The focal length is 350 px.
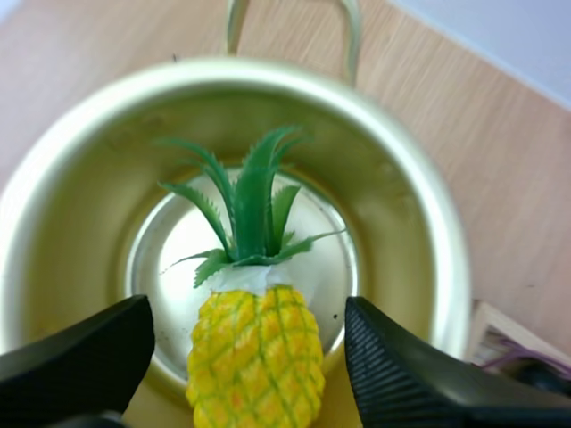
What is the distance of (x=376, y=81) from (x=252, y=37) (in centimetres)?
10.0

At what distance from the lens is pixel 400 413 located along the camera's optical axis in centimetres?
7.1

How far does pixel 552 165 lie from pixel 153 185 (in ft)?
0.890

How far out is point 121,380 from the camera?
95 mm

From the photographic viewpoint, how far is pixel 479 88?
0.851 feet

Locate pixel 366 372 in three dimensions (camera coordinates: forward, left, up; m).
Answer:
(0.092, -0.021, -0.042)

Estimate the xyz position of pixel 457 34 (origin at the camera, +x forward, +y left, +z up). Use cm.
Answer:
(26.9, -13.2, 14.4)

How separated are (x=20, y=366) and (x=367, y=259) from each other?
0.524 ft

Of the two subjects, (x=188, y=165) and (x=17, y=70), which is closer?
(x=188, y=165)

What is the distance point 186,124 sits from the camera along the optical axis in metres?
0.172

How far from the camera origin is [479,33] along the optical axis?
272mm

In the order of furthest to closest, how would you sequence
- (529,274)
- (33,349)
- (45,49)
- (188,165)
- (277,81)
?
1. (45,49)
2. (529,274)
3. (188,165)
4. (277,81)
5. (33,349)

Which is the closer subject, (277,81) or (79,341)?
(79,341)

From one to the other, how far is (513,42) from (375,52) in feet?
0.371

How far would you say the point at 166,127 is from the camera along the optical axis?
16.9 centimetres

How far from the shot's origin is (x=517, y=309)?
0.722 feet

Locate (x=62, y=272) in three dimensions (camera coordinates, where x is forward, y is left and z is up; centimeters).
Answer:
(15.2, 10.1, -2.4)

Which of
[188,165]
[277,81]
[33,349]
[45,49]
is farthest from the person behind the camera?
[45,49]

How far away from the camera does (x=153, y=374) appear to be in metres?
0.181

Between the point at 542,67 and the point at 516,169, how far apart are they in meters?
0.092

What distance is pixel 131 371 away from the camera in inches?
3.99

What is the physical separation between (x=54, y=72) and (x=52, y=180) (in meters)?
0.145

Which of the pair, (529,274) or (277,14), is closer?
(529,274)
